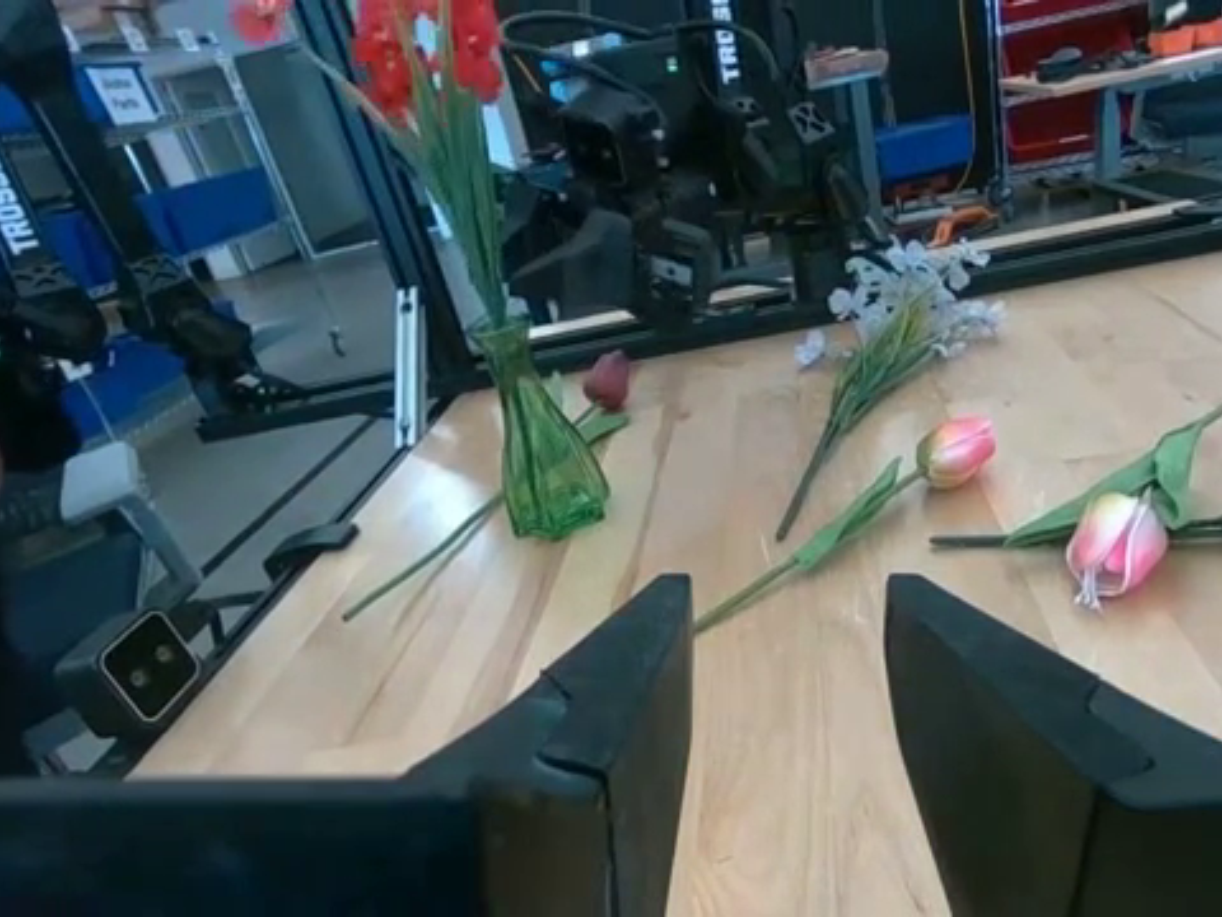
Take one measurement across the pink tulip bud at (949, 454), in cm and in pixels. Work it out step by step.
Physical span ≈ 4.6 cm
Edges: (922, 473), (992, 426)
Span in the image = √((992 - 922)² + (473 - 426)²) = 84 px
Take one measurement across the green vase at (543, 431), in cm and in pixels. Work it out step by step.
Physical span ≈ 13.2 cm
Edges: (522, 319), (564, 536)
Span in the image = √((564 - 522)² + (536 - 319)²) = 221 px
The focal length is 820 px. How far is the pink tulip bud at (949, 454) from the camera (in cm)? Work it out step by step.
Depth = focal length × physical span / span in the image = 820 × 4.6 / 84 = 44.9 cm
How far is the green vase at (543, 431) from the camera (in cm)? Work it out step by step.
Depth = focal length × physical span / span in the image = 820 × 13.2 / 221 = 49.0 cm
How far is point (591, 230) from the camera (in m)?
0.475
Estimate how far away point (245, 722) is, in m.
0.397
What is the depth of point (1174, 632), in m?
0.316
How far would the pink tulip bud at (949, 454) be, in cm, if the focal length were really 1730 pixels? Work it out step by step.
Depth = focal length × physical span / span in the image = 1730 × 4.6 / 84 = 94.7 cm
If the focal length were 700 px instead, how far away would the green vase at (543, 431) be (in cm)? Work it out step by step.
Depth = focal length × physical span / span in the image = 700 × 13.2 / 221 = 41.8 cm
